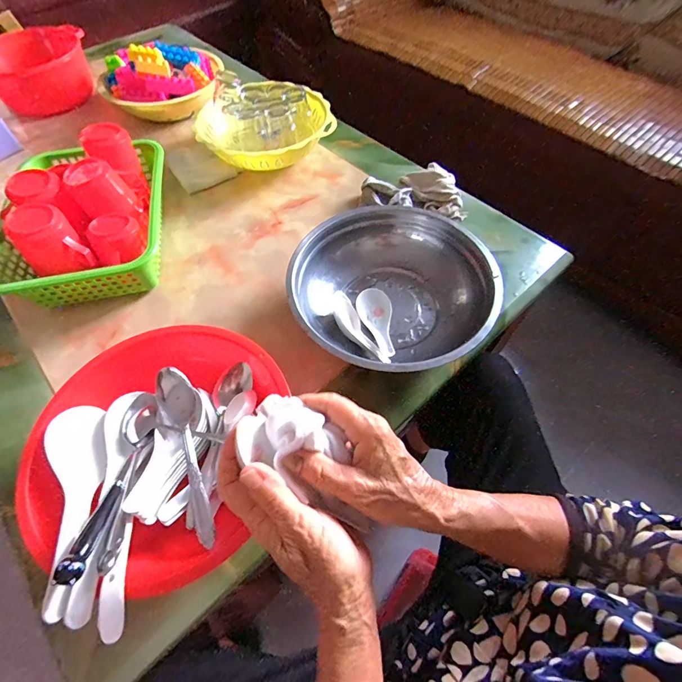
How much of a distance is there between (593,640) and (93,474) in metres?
0.41

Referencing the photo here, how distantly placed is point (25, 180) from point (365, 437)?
0.56 m

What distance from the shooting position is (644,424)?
0.62 metres

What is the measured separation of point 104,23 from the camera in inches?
55.60

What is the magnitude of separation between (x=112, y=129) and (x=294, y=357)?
0.43 m

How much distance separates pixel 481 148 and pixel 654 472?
37.22 inches

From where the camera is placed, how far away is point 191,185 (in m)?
0.66

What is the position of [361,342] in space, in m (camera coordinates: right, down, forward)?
(0.026, 0.002, 0.473)

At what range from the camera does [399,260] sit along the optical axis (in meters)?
0.55

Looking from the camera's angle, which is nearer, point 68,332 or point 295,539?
point 295,539

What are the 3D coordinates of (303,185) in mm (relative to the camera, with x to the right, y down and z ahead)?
(-68, -279, 668)

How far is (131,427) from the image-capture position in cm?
39.4

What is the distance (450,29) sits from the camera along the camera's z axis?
1.09 meters

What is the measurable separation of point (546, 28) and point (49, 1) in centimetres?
172.7

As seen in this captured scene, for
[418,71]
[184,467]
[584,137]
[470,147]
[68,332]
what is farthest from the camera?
[470,147]

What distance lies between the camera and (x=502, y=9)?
1157 mm

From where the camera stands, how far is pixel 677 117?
0.91 meters

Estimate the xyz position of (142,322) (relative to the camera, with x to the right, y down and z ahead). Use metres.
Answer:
(-0.275, -0.025, 0.517)

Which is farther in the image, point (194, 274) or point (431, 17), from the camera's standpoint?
point (431, 17)

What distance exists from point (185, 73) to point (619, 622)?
0.98 m

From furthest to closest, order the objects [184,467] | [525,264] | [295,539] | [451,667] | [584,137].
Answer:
1. [584,137]
2. [525,264]
3. [184,467]
4. [451,667]
5. [295,539]

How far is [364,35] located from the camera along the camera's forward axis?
1136 millimetres
